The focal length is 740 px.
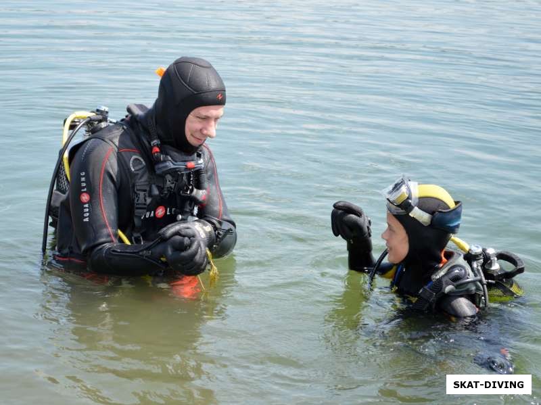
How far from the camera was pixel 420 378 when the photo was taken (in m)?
3.88

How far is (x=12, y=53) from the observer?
11.9 metres

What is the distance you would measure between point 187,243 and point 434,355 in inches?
58.6

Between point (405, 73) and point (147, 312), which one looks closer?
point (147, 312)

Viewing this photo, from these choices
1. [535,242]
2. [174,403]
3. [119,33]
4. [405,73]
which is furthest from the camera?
[119,33]

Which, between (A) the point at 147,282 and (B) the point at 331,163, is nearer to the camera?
(A) the point at 147,282

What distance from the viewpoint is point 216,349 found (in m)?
4.09

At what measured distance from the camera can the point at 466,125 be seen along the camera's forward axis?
30.2ft

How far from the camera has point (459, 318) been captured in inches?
164

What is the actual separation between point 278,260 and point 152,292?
3.66ft

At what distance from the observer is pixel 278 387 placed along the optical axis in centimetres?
372

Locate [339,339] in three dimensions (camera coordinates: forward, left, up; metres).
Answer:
(4.30, -0.40, -0.79)

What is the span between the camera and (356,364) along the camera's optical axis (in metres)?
4.01

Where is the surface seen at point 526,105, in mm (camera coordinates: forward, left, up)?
(10328, -3556, 1343)

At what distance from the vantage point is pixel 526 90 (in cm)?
1122

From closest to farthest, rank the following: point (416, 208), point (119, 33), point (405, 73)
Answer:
1. point (416, 208)
2. point (405, 73)
3. point (119, 33)

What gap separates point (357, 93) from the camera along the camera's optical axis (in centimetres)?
1055

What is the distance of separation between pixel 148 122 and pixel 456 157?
14.4 feet

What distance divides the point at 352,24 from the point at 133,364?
558 inches

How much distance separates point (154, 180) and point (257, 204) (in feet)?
6.99

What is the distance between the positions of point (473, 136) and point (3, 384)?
259 inches

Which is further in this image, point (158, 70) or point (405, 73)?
point (405, 73)

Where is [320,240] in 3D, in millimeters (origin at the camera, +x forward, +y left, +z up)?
(5883, -393, -300)
